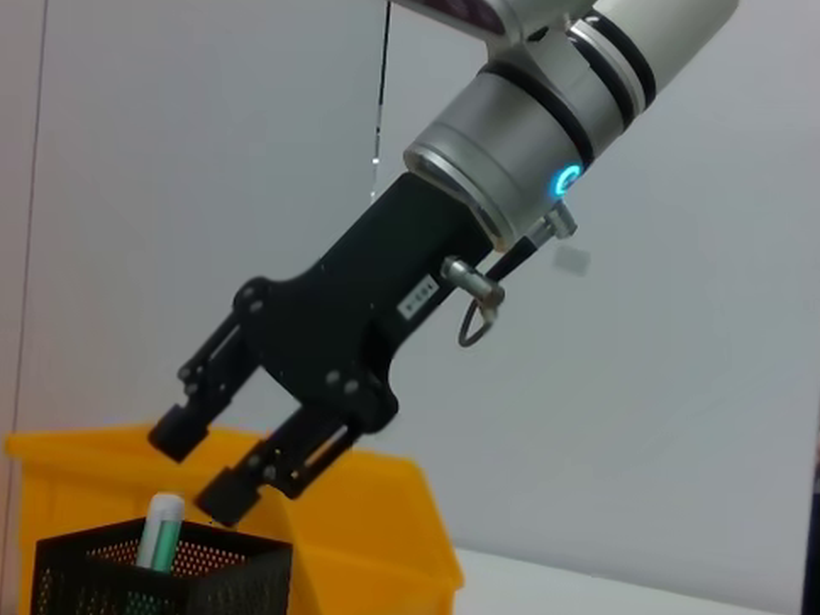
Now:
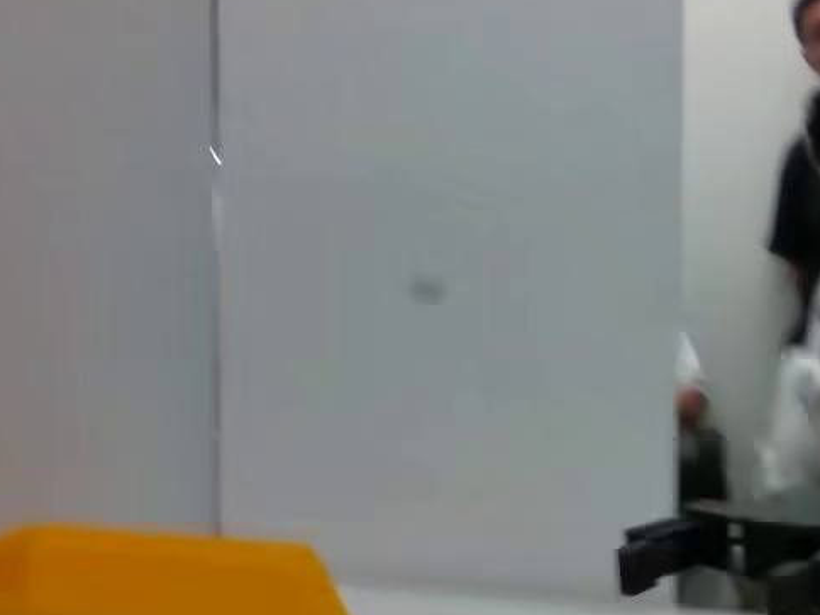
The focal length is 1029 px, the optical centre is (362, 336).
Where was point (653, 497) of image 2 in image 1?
[788, 498]
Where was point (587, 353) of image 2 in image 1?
[732, 345]
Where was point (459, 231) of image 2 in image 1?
[613, 214]
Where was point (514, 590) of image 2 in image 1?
[633, 577]
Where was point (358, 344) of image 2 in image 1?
[501, 319]
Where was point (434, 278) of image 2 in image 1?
[583, 259]
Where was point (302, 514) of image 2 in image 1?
[430, 479]
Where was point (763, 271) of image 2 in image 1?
out of view
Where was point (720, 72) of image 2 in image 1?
out of view
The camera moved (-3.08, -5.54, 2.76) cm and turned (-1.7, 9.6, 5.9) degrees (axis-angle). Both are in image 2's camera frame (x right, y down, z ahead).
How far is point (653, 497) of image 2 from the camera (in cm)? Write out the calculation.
Same point in image 1: (788, 498)
Lens distortion: small
Without the rotation = (788, 498) rotated by (1.7, -9.6, -5.9) degrees = (608, 426)
Disparity in y = 426 - 497 = -71 px
Pixels from centre = 426 - 336 = 90 px
Depth = (focal length × move down - pixels from centre × move ahead) / disparity = (1029 × (-5.54) - 90 × 2.76) / (-71) = (-5700.66 - 248.4) / (-71) = -5949.06 / (-71) = 83.8 cm
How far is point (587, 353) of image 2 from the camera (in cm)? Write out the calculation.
Same point in image 1: (732, 345)
Lens distortion: small
Without the rotation = (732, 345) rotated by (1.7, -9.6, -5.9) degrees = (545, 287)
Disparity in y = 287 - 353 = -66 px
Pixels from centre = 287 - 336 = -49 px
Depth = (focal length × move down - pixels from centre × move ahead) / disparity = (1029 × (-5.54) - (-49) × 2.76) / (-66) = (-5700.66 - (-135.24)) / (-66) = -5565.42 / (-66) = 84.3 cm
